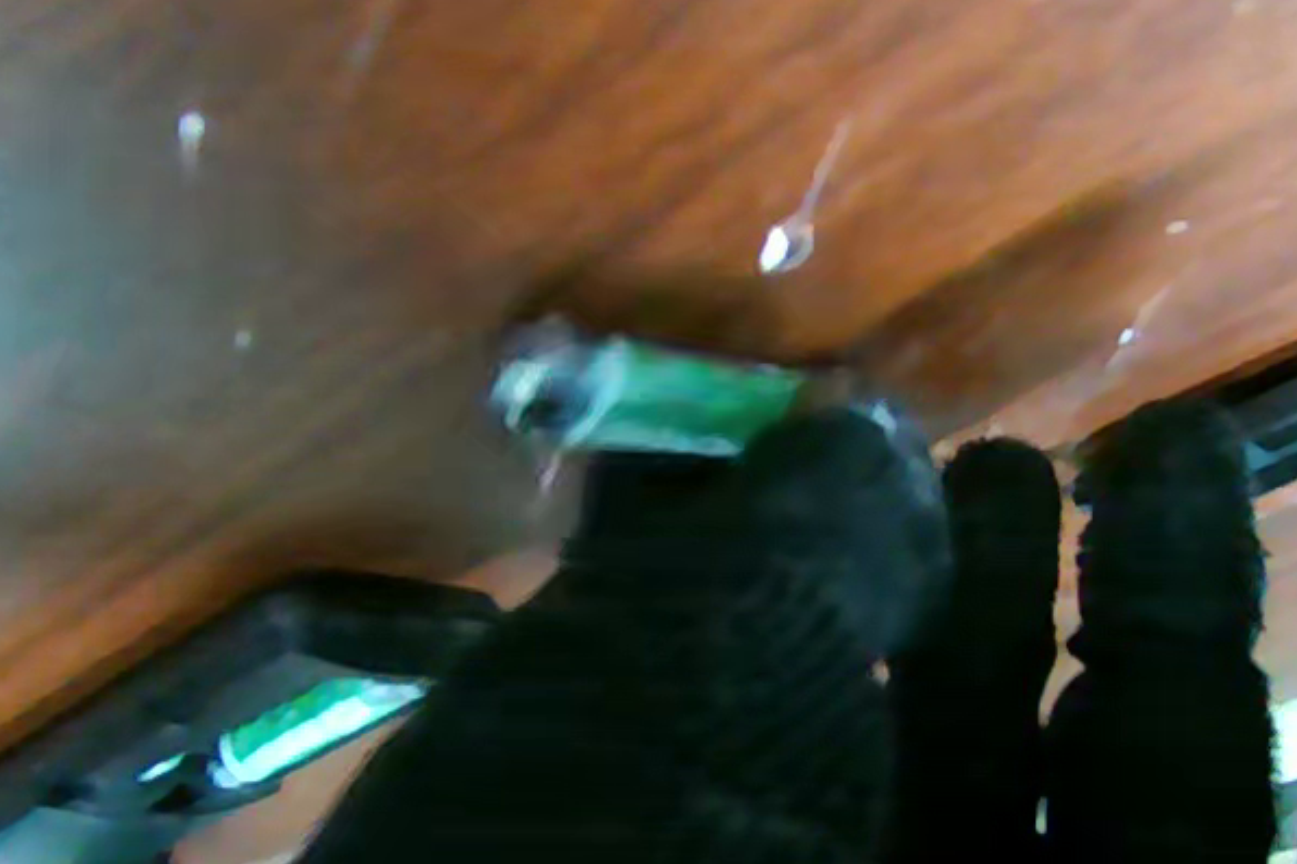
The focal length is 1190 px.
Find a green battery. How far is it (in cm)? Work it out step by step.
Pixel: (590, 395)
Opposite edges: (637, 452), (658, 347)
Apparent span = √((658 - 637)² + (452 - 347)²) = 107 px
Actual span ≈ 1.0 cm
Distance = focal length × actual span / apparent span = 1190 × 1.0 / 107 = 11.1 cm
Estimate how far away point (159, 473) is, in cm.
11.4
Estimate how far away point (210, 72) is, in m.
0.075
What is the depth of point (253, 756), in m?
0.168
